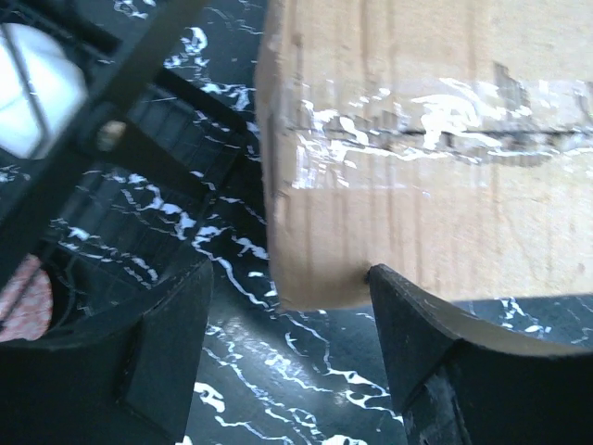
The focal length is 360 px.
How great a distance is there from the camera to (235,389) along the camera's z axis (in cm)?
31.6

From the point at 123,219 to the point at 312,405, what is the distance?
0.23 m

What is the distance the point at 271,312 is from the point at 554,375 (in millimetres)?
282

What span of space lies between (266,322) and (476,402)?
0.853ft

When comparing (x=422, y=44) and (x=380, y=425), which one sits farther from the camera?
(x=380, y=425)

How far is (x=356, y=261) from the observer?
0.499ft

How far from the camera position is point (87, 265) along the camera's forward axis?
30.4cm

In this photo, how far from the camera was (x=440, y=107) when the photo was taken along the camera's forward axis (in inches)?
6.08

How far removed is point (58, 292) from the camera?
298 millimetres

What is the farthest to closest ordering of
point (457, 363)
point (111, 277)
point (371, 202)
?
point (111, 277)
point (371, 202)
point (457, 363)

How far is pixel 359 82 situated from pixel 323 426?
297mm

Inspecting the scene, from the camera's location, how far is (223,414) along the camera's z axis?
0.31 metres

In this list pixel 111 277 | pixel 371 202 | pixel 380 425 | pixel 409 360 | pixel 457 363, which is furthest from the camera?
pixel 380 425

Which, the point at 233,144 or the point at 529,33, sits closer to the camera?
the point at 529,33

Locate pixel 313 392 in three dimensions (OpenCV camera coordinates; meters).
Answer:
(0.014, 0.150, 0.324)

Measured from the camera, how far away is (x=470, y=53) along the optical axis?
0.512ft

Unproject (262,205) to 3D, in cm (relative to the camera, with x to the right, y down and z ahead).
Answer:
(-3.1, -1.8, 32.2)

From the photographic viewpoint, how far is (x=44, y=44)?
0.856 feet

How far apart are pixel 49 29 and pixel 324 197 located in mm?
314

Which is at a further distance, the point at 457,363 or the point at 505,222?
the point at 505,222

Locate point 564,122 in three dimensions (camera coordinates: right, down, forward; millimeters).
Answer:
(120, -46, 161)

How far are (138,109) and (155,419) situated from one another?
0.28 metres

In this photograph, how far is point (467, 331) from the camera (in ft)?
0.28
